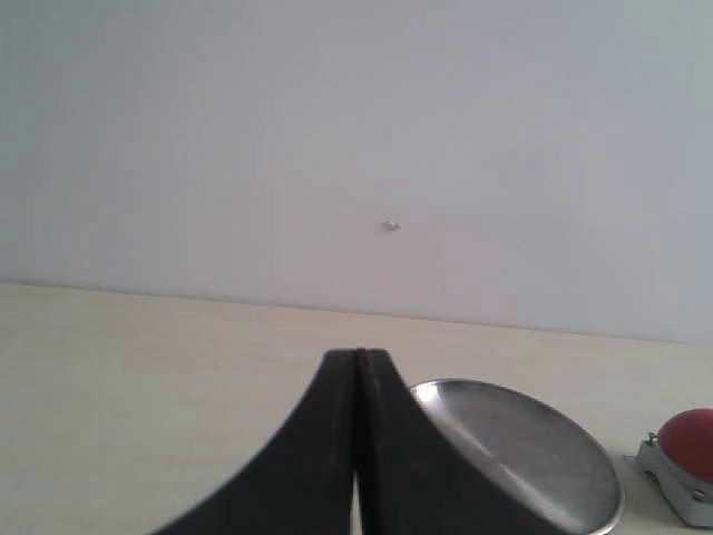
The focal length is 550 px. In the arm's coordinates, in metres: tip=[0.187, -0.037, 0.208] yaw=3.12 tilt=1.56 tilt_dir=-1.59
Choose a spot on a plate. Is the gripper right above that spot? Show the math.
Plate: pixel (524, 447)
Where the gripper would land: below the image
Error right in the image ≈ 0.194 m
Error up in the image ≈ 0.304 m
Image right, in the arm's axes = (cos(yaw), sin(yaw)) = (cos(3.12), sin(3.12)) = (-1.000, 0.022)
Image up, in the arm's axes = (-sin(yaw), cos(yaw)) = (-0.022, -1.000)
Move = error right * image right + error up * image up = 0.194 * (-1.000, 0.022) + 0.304 * (-0.022, -1.000) = (-0.201, -0.300) m
New position = tip + move = (0.187, -0.037) + (-0.201, -0.300) = (-0.014, -0.337) m
Distance to move = sqrt((-0.201)^2 + (-0.300)^2) = 0.361 m
Lined up (within 0.02 m)? 0.361 >= 0.02, so no
